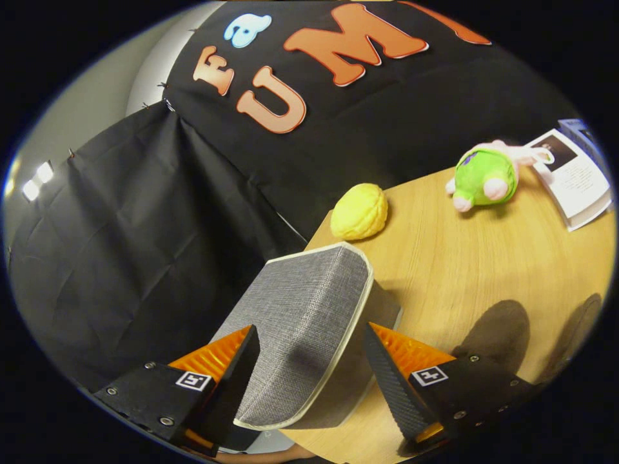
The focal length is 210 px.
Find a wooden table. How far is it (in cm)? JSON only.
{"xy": [472, 277], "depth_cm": 23.8}
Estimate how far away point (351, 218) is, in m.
0.472
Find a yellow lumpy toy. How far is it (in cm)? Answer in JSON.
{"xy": [359, 211], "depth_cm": 46.5}
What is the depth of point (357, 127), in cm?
57.2
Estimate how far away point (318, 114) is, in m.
0.592
